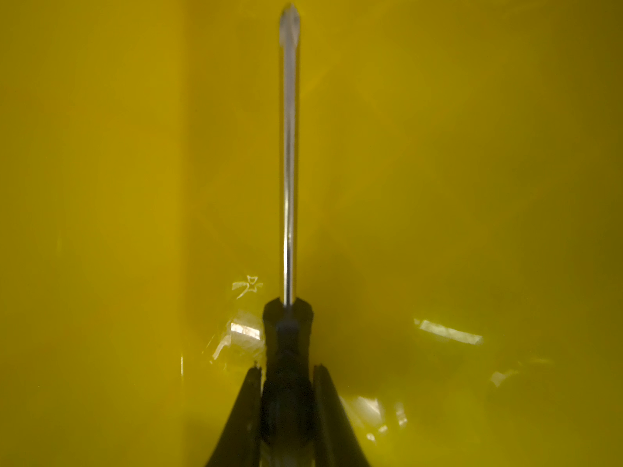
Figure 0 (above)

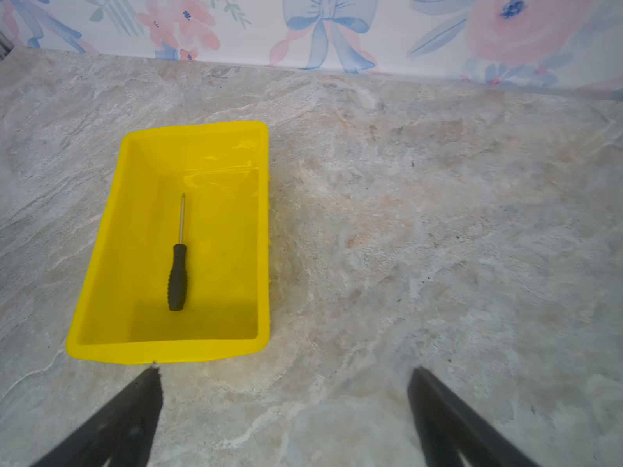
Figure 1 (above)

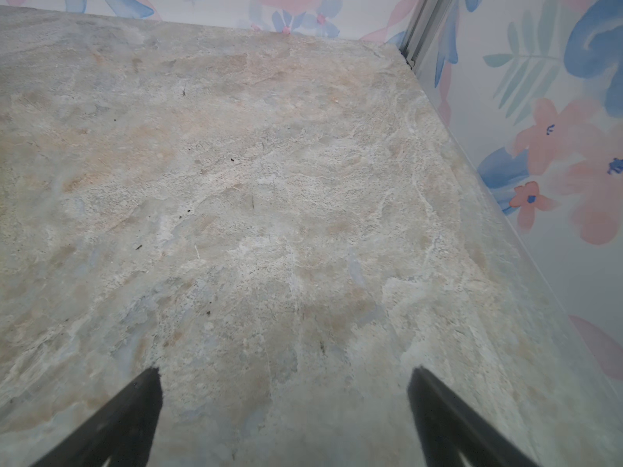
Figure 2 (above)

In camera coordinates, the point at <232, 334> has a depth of 164 millimeters.
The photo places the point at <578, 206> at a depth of 265 millimeters.
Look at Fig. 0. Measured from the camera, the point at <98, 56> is 54 millimeters away.
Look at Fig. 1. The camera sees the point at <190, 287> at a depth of 304 millimeters.
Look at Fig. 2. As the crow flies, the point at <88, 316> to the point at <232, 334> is 89 millimeters.
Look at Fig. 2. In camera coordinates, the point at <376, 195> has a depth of 248 millimeters.
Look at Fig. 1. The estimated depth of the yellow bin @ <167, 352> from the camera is 223 millimeters.
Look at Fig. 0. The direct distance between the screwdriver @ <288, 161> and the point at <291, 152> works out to 3 millimeters.
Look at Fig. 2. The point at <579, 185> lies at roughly 263 millimeters from the camera.
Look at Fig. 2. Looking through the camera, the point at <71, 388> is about 133 millimeters away.
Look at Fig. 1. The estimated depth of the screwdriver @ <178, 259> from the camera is 302 millimeters.
